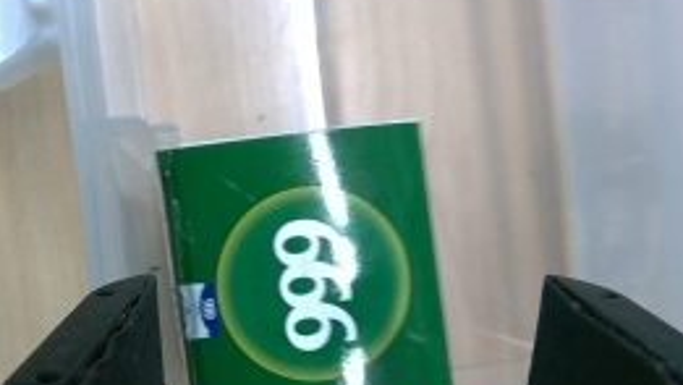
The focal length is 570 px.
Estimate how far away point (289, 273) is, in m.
0.16
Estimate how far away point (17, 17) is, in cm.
15.3
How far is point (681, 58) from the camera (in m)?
0.26
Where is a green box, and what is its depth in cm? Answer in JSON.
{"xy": [297, 208], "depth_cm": 15.8}
